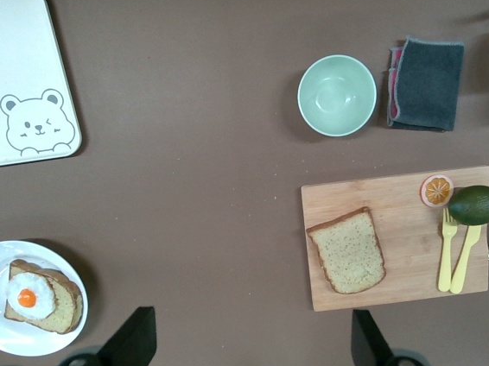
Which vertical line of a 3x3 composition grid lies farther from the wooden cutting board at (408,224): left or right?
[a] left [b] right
a
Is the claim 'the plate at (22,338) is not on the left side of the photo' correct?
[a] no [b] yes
a
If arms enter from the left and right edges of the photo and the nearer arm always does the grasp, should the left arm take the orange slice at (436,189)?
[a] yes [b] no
b
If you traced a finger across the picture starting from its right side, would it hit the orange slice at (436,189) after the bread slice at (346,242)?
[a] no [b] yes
a
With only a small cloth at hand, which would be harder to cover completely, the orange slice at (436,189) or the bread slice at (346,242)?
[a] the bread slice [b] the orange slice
a
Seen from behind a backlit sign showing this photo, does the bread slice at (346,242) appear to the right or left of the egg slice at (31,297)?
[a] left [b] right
a
